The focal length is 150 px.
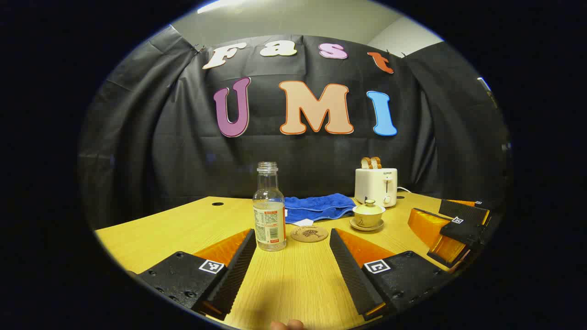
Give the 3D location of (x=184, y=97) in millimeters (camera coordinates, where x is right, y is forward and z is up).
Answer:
(-695, 631, 504)

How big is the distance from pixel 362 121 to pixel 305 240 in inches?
26.53

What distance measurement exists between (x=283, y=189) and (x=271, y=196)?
438 mm

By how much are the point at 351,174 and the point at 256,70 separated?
83.6 cm

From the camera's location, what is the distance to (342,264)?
0.080 m

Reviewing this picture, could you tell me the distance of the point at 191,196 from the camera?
0.656 metres

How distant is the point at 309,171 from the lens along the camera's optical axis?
0.675 meters

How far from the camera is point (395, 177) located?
1.416 feet

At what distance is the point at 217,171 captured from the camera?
0.676 meters

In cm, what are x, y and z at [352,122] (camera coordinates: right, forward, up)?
(29.8, 66.9, 25.8)

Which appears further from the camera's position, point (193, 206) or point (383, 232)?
point (193, 206)

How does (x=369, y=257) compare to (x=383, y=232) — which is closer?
(x=369, y=257)

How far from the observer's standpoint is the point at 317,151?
26.56 inches

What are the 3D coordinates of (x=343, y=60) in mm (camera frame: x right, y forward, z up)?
(322, 660, 778)

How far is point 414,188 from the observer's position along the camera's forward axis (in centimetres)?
58.4

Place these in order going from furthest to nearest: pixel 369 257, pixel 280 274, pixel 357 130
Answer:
1. pixel 357 130
2. pixel 280 274
3. pixel 369 257

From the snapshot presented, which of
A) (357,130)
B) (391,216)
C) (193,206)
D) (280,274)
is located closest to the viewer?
(280,274)

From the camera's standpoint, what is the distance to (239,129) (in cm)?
66.2

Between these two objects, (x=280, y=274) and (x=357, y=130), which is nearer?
(x=280, y=274)

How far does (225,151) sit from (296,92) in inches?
19.18

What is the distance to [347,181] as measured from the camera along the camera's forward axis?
2.240ft

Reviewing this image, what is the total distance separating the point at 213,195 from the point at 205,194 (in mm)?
52

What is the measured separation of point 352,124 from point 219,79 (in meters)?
0.828
